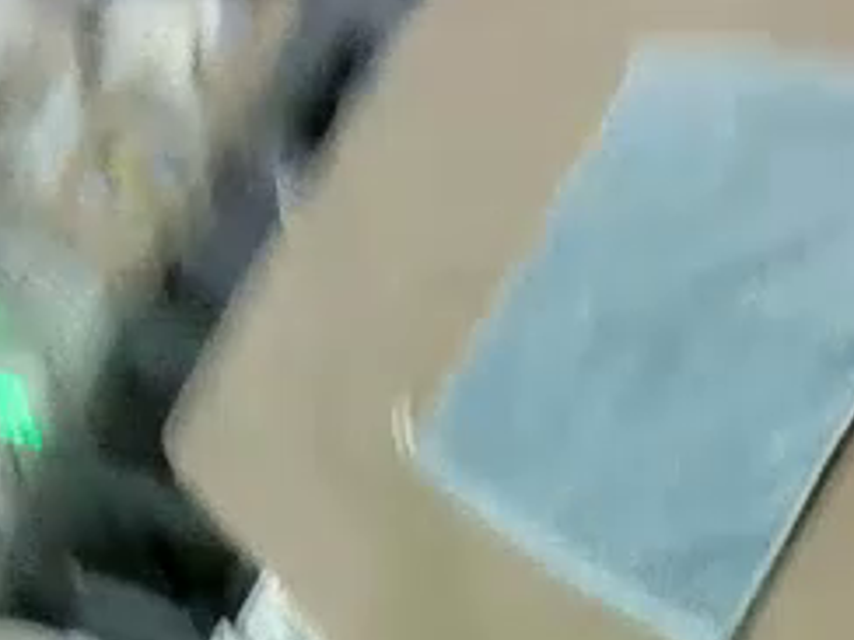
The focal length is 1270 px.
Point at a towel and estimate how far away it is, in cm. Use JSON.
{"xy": [726, 316], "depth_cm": 70.3}
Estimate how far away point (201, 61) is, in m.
2.01
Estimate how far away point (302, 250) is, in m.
1.12
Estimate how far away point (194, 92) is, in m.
1.98
